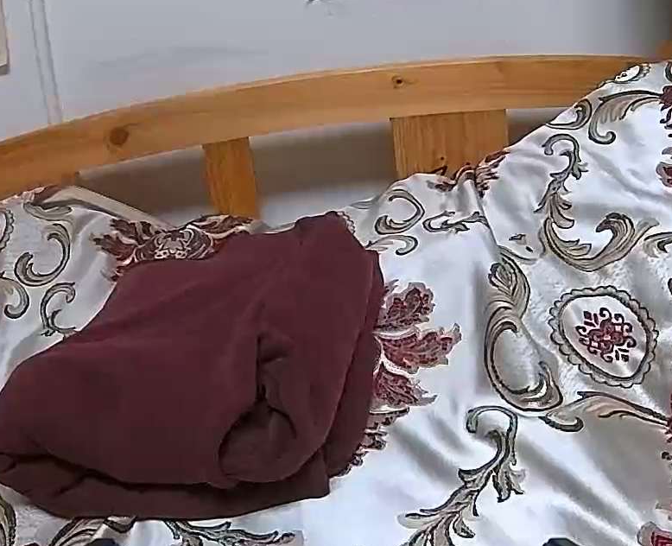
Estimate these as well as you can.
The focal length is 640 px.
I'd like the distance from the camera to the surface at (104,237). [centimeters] approximately 58.2 cm
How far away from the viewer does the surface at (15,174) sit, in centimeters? approximately 60.9 cm
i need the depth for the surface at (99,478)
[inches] approximately 11.8 in
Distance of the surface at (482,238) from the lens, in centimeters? approximately 44.6 cm
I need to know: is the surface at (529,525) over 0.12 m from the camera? yes
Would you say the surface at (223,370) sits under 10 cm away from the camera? no
